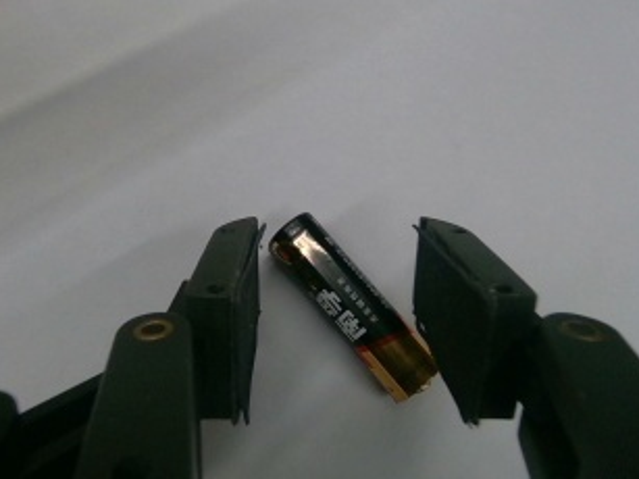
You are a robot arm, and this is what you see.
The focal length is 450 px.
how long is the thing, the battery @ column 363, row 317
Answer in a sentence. At full length, the battery @ column 363, row 317 measures close to 5.0 cm.
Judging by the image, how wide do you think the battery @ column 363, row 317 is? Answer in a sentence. Measured across, the battery @ column 363, row 317 comes to 1.4 cm.
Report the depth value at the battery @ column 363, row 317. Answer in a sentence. In this image, the depth of the battery @ column 363, row 317 is roughly 10.8 cm.
